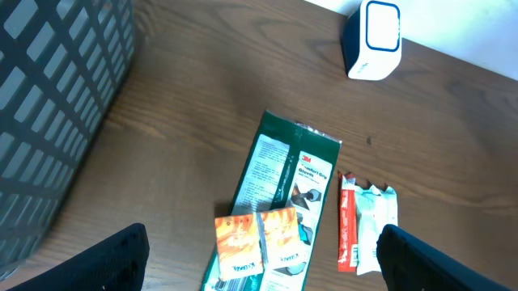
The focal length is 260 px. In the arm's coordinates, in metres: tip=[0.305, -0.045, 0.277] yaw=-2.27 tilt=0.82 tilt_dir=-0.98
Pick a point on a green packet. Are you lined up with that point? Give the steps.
Green packet: at (285, 180)
Where the gripper would land if it went straight down: (199, 234)
Offset right in the picture: about 0.121 m
Offset up in the picture: about 0.078 m
Picture right, in the arm's axes = (cos(yaw), sin(yaw)) = (cos(-2.27), sin(-2.27)) = (-0.644, -0.765)
Picture up, in the arm's axes = (-sin(yaw), cos(yaw)) = (0.765, -0.644)
Move = offset right * picture right + offset up * picture up = 0.121 * (-0.644, -0.765) + 0.078 * (0.765, -0.644) = (-0.018, -0.143) m
Goal = tip + move = (0.305, -0.045) + (-0.018, -0.143) = (0.287, -0.188) m
Length of the move = sqrt((-0.018)^2 + (-0.143)^2) = 0.144 m
Lined up (within 0.02 m)? 0.144 >= 0.02, so no
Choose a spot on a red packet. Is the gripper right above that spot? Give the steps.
Red packet: at (348, 250)
Where the gripper would land if it went straight down: (199, 234)
Offset right in the picture: about 0.221 m
Offset up in the picture: about -0.023 m
Picture right, in the arm's axes = (cos(yaw), sin(yaw)) = (cos(-2.27), sin(-2.27)) = (-0.644, -0.765)
Picture up, in the arm's axes = (-sin(yaw), cos(yaw)) = (0.765, -0.644)
Move = offset right * picture right + offset up * picture up = 0.221 * (-0.644, -0.765) + (-0.023) * (0.765, -0.644) = (-0.160, -0.154) m
Goal = tip + move = (0.305, -0.045) + (-0.160, -0.154) = (0.145, -0.199) m
Length of the move = sqrt((-0.160)^2 + (-0.154)^2) = 0.222 m
Lined up (within 0.02 m)? 0.222 >= 0.02, so no
